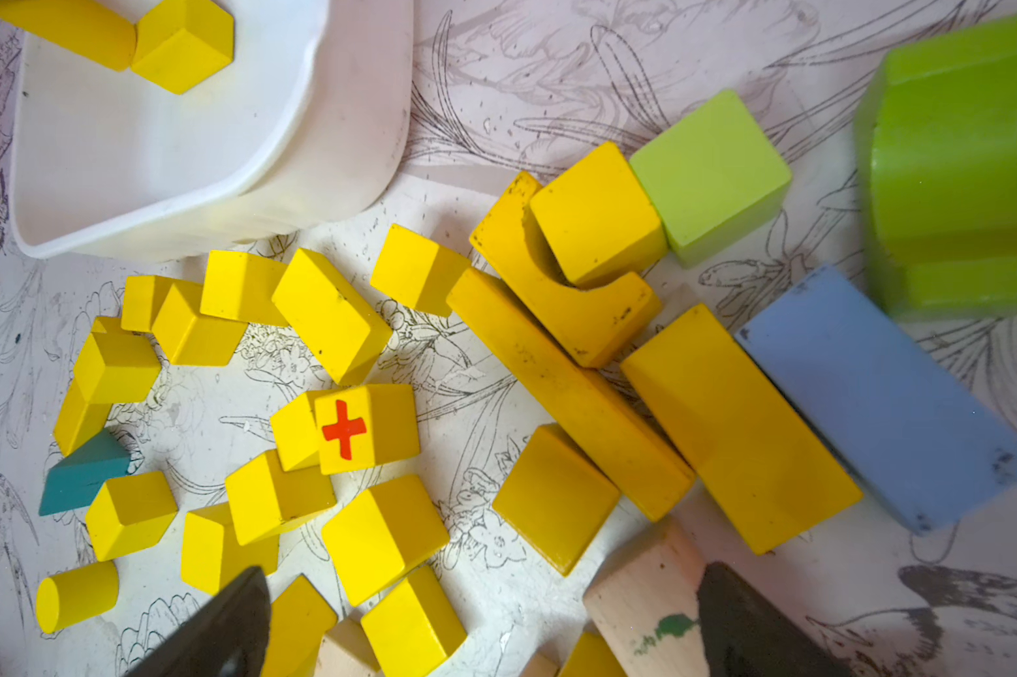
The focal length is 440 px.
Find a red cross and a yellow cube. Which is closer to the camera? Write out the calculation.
Red cross: pixel (343, 429), depth ~ 17.0 cm
Yellow cube: pixel (186, 27), depth ~ 24.2 cm
Comparison: 17.0 < 24.2
Closer: red cross
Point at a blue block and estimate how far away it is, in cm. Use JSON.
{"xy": [931, 451], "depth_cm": 10.5}
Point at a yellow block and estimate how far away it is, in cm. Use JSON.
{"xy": [778, 484], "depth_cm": 11.8}
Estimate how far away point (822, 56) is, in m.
0.13
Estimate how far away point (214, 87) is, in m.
0.27
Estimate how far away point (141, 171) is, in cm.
30.1
